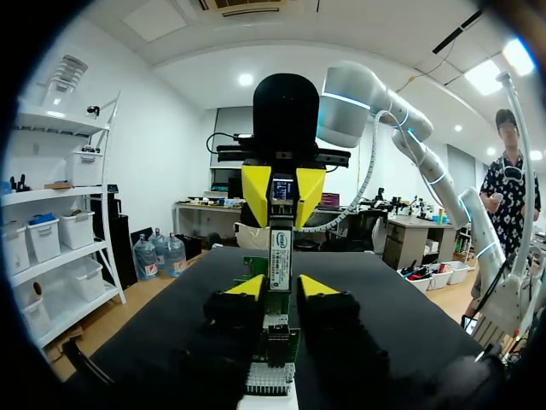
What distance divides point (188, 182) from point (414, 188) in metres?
4.216

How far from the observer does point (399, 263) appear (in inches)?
63.00

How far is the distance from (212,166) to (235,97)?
146.4cm

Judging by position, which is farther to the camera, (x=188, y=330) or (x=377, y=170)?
(x=377, y=170)

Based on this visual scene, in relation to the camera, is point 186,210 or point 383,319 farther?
point 186,210

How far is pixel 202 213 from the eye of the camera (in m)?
3.197

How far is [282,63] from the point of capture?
66.44 inches

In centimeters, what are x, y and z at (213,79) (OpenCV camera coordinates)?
(-97.7, -185.9, 196.4)

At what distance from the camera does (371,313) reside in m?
0.311

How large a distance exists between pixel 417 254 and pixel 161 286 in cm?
280.3

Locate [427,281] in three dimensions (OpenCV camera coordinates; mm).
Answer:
(1542, 764, 1305)

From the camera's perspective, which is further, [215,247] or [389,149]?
[389,149]

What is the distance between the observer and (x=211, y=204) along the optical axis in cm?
254.0

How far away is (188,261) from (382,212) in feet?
8.398

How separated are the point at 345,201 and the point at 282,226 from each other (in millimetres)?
3128

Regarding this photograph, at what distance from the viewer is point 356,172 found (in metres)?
2.978

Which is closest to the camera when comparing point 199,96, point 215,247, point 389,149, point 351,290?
point 351,290

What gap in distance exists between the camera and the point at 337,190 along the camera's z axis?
304.4 centimetres

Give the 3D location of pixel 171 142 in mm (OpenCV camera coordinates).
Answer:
(-1701, -1027, 2253)

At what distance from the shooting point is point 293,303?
1.205 ft

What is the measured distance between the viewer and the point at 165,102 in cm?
190.1

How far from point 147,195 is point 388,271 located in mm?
2593

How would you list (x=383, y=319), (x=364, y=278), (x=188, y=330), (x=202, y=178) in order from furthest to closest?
(x=202, y=178) > (x=364, y=278) > (x=383, y=319) > (x=188, y=330)
